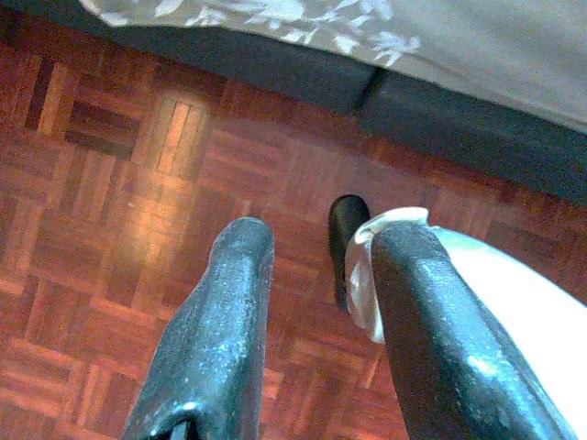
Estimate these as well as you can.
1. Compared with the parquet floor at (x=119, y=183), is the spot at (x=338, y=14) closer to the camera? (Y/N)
Y
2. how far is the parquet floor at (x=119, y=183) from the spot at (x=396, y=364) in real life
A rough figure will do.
0.69 meters
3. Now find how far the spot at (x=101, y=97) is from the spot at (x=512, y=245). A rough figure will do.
0.79 meters
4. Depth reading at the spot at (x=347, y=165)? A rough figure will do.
0.65 meters
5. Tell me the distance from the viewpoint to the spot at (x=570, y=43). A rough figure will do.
0.25 meters
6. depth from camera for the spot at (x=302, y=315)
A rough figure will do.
0.68 meters
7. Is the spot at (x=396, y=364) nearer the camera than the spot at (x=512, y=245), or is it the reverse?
the spot at (x=396, y=364)
